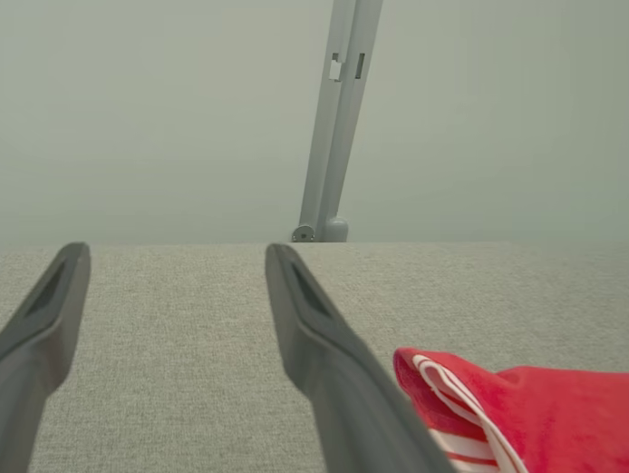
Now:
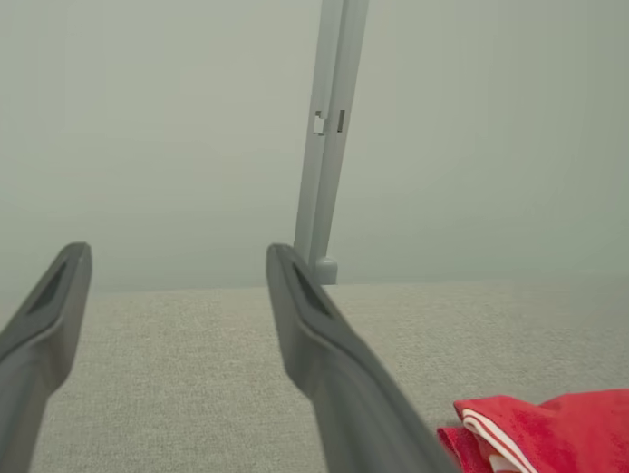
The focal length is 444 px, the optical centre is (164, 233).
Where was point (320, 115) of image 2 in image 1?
[337, 59]
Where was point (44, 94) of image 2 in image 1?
[33, 29]
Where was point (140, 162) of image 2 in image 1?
[137, 107]
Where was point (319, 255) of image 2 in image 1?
[330, 212]
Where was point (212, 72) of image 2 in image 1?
[219, 5]
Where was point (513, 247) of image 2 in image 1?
[538, 210]
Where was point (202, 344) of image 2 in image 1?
[196, 301]
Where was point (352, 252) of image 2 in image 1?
[364, 212]
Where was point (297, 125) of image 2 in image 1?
[312, 69]
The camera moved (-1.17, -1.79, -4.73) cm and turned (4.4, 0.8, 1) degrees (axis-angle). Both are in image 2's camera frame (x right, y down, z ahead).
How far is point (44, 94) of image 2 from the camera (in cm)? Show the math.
In image 1: (33, 29)
Lens distortion: small
Without the rotation = (33, 29) rotated by (-4.4, -0.8, -1) degrees = (27, 70)
Parallax in y = 70 - 94 = -24 px
Pixels from centre = 70 - 233 = -163 px
Depth = (focal length * move down - pixels from centre * move ahead) / parallax = (444 * (-1.79) - (-163) * (-4.73)) / (-24) = (-794.76 - 770.99) / (-24) = -1565.75 / (-24) = 65.2 cm
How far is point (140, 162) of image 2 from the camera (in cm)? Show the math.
In image 1: (137, 107)
Lens distortion: small
Without the rotation = (137, 107) rotated by (-4.4, -0.8, -1) degrees = (129, 144)
Parallax in y = 144 - 162 = -18 px
Pixels from centre = 144 - 233 = -89 px
Depth = (focal length * move down - pixels from centre * move ahead) / parallax = (444 * (-1.79) - (-89) * (-4.73)) / (-18) = (-794.76 - 420.97) / (-18) = -1215.73 / (-18) = 67.5 cm
